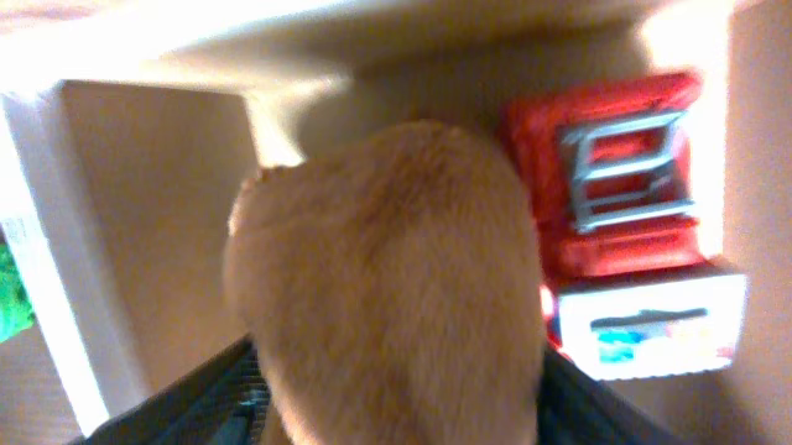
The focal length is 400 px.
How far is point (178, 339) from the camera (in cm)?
10.5
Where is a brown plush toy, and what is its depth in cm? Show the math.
Pixel: (384, 276)
Edges: (224, 283), (538, 283)
Apparent size = 538 - 224 = 314 px
Real size: about 6.3 cm
Distance = focal length * real size / apparent size = 400 * 6.3 / 314 = 8.0 cm
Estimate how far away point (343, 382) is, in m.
0.071
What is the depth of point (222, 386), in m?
0.068
